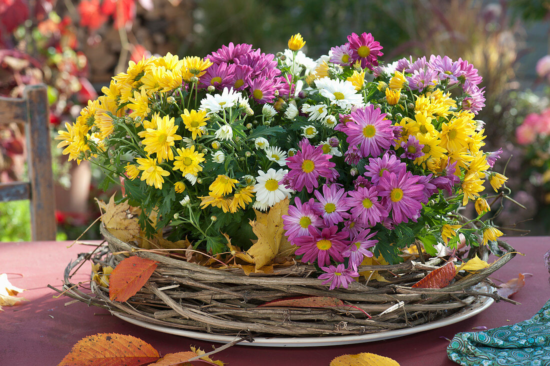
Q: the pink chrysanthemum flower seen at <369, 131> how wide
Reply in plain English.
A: Close to 4.7 centimeters.
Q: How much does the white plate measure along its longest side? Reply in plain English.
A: It measures roughly 36.7 centimeters.
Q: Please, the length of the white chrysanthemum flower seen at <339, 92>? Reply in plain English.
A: Probably 5.2 centimeters.
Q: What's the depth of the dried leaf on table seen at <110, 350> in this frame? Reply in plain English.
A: Somewhere near 71.3 centimeters.
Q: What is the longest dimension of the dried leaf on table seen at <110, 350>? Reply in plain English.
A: around 9.1 centimeters
